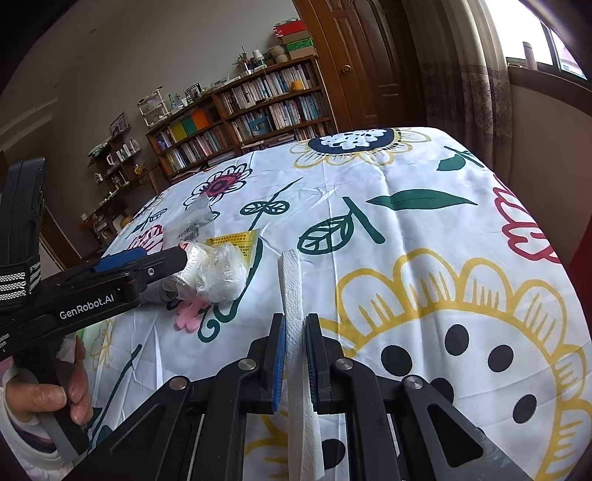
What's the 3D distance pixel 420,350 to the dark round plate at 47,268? Not in this picture.
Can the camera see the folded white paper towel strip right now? Yep.
